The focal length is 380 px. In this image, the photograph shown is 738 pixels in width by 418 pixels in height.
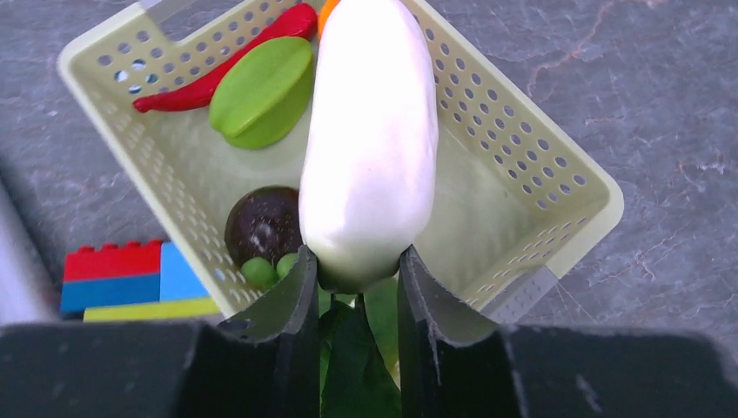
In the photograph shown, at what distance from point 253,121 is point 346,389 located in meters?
0.205

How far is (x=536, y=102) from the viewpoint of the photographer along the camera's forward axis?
0.318m

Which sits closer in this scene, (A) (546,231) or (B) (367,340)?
(B) (367,340)

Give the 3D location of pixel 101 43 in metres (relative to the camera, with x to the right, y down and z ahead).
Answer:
(-0.169, -0.106, 0.237)

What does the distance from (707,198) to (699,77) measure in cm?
11.2

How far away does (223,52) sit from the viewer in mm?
306

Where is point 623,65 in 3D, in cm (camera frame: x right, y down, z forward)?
(22.6, -12.7, 32.9)

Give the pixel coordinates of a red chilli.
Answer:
(218, 73)

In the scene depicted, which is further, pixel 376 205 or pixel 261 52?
pixel 261 52

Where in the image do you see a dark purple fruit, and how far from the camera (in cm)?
(263, 222), 22.6 cm

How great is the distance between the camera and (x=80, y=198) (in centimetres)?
29.4

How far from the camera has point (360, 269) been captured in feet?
0.417

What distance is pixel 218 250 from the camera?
9.39 inches

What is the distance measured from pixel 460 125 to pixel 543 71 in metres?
0.105

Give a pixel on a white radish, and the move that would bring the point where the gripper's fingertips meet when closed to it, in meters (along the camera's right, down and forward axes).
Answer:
(369, 140), offset (0.002, -0.040, -0.023)

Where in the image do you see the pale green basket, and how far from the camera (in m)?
(557, 183), 0.244 m

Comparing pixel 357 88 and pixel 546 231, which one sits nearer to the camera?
pixel 357 88

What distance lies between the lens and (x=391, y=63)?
0.136 metres

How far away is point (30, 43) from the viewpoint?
0.332 metres

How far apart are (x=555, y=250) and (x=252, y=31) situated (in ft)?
0.915

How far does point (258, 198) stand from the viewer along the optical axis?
0.232 meters
